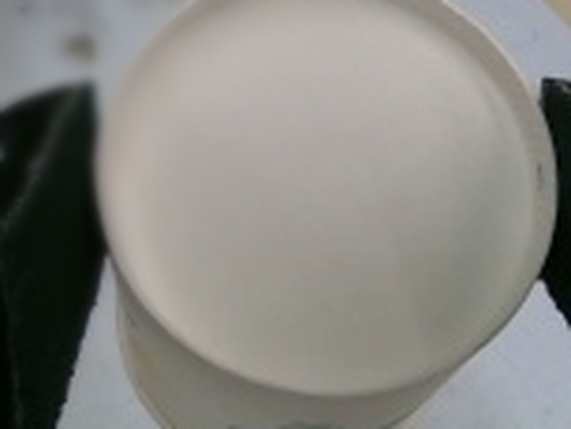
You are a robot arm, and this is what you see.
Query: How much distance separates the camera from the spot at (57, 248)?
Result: About 91mm.
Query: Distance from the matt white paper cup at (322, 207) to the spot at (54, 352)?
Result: Close to 36mm.
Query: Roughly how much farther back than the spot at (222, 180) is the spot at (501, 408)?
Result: 287mm.
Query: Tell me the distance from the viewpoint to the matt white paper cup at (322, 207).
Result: The matt white paper cup at (322, 207) sits about 101mm away.
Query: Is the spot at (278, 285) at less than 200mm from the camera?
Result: yes
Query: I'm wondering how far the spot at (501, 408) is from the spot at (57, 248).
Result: Looks like 333mm.
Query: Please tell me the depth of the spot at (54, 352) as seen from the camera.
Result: Looks like 90mm.
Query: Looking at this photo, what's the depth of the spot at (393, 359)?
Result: The depth is 95mm.
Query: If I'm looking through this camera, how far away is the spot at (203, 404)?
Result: 108mm or so.
